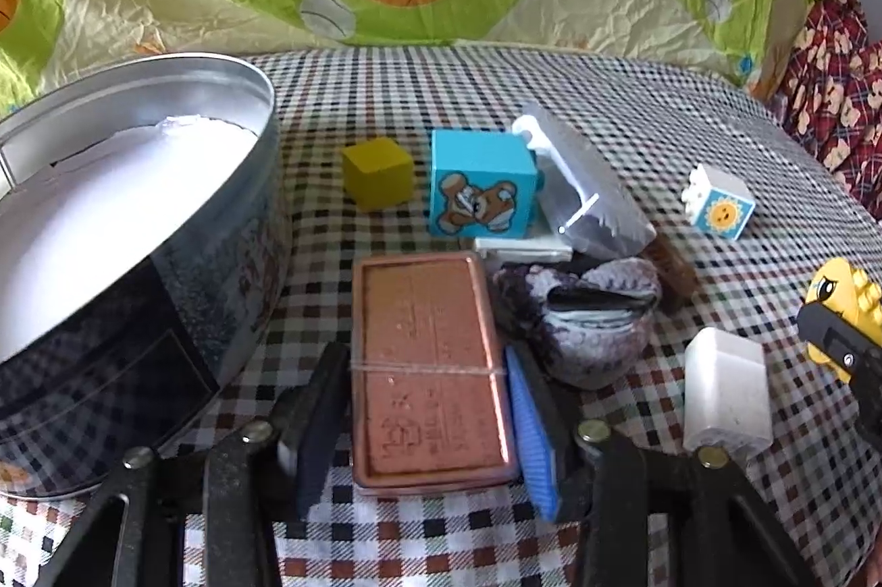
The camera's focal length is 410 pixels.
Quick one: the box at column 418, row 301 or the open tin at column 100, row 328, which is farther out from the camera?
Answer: box
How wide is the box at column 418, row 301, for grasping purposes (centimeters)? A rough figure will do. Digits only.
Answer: 4
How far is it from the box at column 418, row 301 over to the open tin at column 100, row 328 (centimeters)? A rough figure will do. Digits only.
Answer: 9
